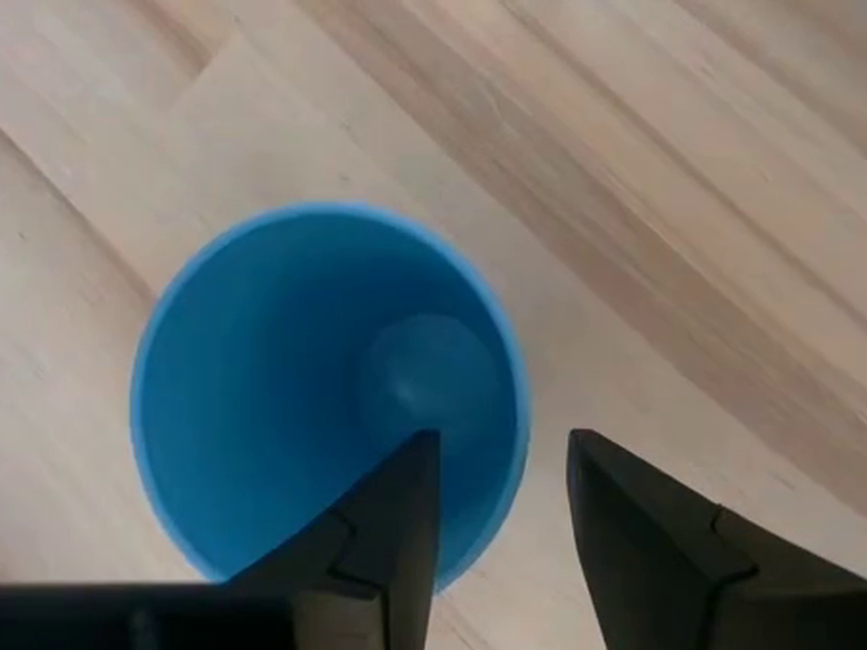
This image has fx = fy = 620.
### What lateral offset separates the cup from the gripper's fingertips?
Best guess: 4.9 cm left.

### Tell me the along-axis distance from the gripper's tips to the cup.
8.3 cm from the fingertips.

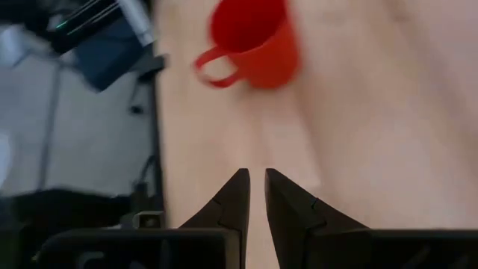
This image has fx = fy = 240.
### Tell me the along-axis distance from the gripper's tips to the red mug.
22.6 cm from the fingertips.

